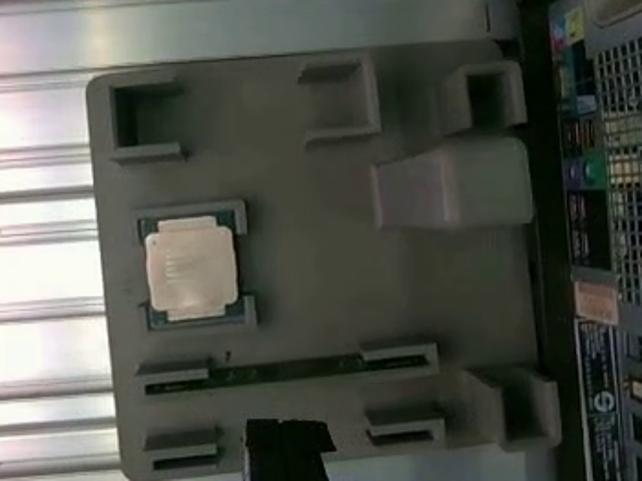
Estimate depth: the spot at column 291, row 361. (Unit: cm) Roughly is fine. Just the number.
37
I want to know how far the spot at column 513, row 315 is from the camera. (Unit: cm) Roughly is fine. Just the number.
39
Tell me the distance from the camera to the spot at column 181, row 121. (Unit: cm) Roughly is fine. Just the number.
36
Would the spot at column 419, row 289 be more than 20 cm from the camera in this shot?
Yes.
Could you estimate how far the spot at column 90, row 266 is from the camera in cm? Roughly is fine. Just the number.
36
